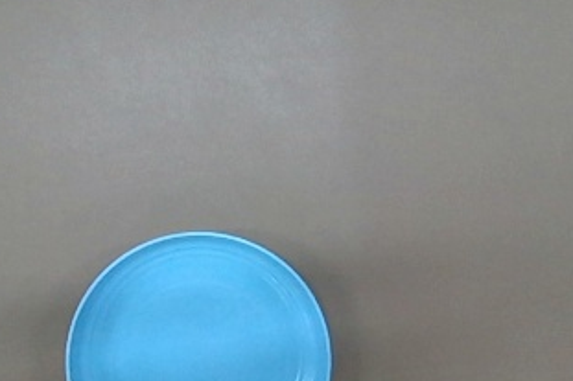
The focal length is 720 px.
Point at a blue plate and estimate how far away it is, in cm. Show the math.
Location: (199, 359)
Opposite edges: (67, 361), (330, 361)
Apparent span = 330 − 67 = 263 px
Real span ≈ 19.7 cm
Distance from the camera = focal length × real span ÷ apparent span = 720 × 19.7 ÷ 263 = 53.9 cm
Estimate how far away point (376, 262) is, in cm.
55.5
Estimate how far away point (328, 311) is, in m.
0.557
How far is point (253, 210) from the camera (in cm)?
54.8
